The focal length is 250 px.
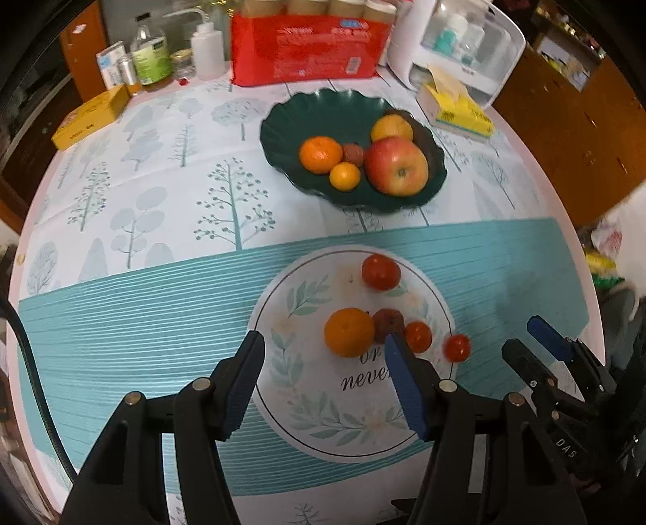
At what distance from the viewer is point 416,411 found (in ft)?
0.235

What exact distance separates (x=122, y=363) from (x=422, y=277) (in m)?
0.320

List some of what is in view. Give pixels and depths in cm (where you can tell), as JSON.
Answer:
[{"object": "apple", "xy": [397, 166], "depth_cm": 22.5}, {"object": "dark green bowl", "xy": [283, 121], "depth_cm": 28.2}, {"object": "white leaf-patterned plate", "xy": [283, 323], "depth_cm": 21.1}, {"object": "yellow box", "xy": [91, 117]}, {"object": "lychee", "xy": [354, 154], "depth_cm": 25.0}]

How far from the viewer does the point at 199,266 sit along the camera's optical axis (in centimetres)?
21.8

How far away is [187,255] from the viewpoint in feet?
0.722

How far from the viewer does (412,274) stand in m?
0.244

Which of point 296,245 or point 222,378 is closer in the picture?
point 222,378

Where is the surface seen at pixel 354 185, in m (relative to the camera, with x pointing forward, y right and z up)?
(0.247, 0.034, 0.092)

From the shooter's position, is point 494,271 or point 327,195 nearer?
point 327,195

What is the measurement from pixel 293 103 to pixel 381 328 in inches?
12.49

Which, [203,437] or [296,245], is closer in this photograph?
[203,437]

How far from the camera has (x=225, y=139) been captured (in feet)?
0.920

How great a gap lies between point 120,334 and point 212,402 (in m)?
0.199

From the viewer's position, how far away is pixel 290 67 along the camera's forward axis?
0.317m

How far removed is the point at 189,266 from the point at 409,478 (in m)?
0.300

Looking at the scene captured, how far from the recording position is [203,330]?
0.653 ft

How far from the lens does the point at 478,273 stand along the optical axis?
25.7 centimetres

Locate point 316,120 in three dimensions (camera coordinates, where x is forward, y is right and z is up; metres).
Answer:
(0.304, -0.007, 0.218)
